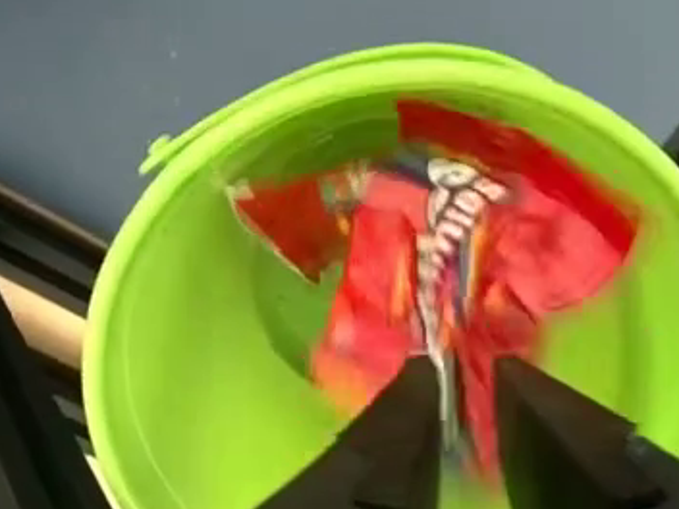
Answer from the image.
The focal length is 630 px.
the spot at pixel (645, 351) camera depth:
15.6 centimetres.
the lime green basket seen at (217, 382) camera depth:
17.4 centimetres.
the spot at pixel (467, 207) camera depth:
11.7 centimetres.
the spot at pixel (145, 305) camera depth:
14.5 centimetres.
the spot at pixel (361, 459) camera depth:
6.7 centimetres.
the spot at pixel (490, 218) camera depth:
11.9 centimetres.
